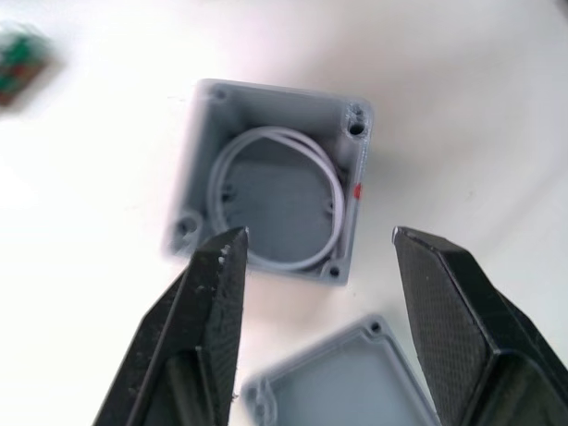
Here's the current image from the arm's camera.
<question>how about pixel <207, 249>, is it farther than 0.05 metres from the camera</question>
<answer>Yes</answer>
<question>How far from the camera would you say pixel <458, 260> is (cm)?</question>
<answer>Around 7.3 centimetres</answer>
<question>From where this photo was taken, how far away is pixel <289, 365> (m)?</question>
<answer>Around 0.156 metres</answer>
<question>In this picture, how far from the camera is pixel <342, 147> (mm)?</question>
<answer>Around 139 millimetres</answer>
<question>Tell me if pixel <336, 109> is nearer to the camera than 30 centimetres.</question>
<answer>Yes</answer>
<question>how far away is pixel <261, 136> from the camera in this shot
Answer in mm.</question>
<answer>Around 158 millimetres</answer>
